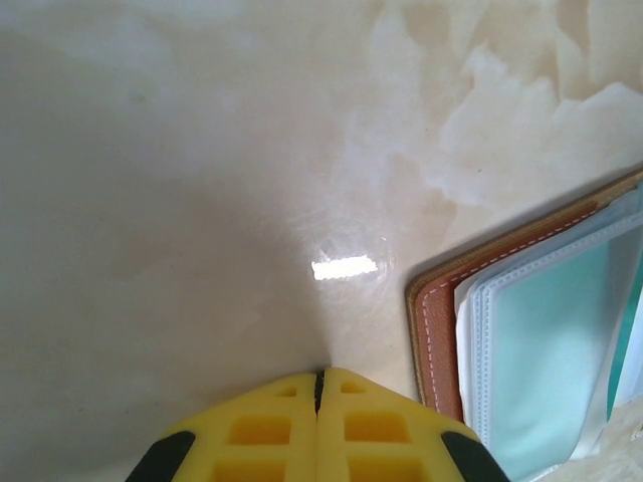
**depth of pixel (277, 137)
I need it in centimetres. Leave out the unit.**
6.5

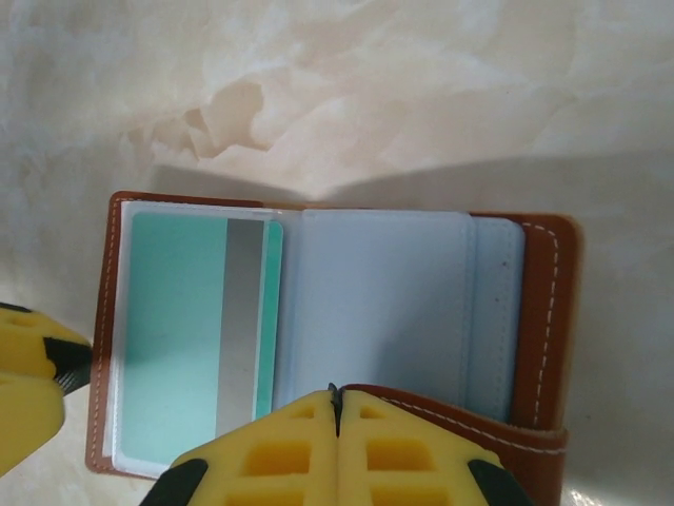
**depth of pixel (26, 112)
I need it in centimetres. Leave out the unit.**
22.6

